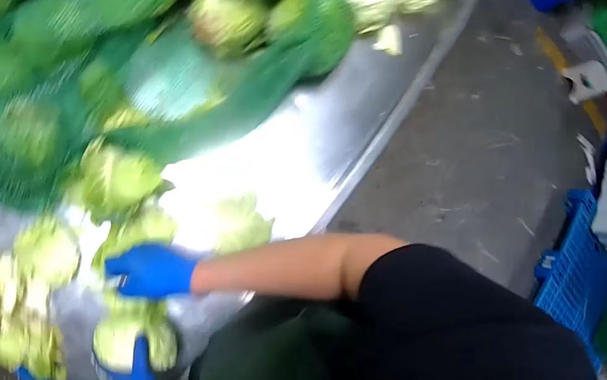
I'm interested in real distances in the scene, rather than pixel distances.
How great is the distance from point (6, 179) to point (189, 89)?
33.9cm

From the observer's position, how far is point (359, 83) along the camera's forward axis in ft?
2.308

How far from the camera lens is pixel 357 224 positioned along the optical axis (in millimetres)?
1586

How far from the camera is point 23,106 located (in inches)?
16.31

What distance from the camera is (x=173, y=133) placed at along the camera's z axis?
1.834 feet

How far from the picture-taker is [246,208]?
62.3 cm

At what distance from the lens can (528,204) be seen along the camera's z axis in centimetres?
178.2

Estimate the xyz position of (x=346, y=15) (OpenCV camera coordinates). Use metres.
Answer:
(0.076, -0.272, 0.555)

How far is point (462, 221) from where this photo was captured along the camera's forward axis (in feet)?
5.512

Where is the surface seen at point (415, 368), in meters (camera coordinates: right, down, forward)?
(0.085, 0.127, 0.245)

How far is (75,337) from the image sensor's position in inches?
22.34

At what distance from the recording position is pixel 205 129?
1.862ft

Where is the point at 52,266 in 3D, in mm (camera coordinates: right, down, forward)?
(-426, 138, 543)

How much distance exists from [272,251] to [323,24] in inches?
13.59
